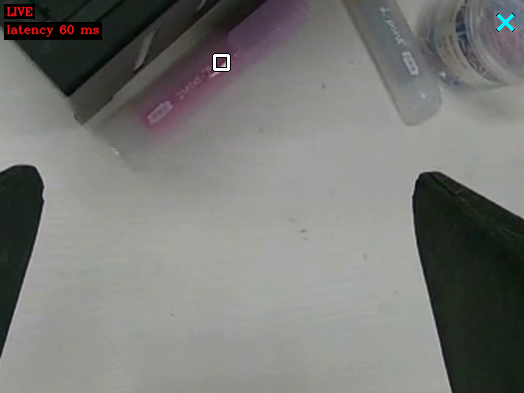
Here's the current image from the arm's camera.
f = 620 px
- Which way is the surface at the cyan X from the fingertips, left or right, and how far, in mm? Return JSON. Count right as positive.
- {"right_mm": 128}
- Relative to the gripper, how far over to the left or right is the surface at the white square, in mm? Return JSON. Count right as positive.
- {"right_mm": -7}
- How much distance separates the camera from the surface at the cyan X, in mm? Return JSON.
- {"estimate_mm": 293}
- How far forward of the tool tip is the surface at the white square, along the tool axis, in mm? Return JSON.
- {"estimate_mm": 118}
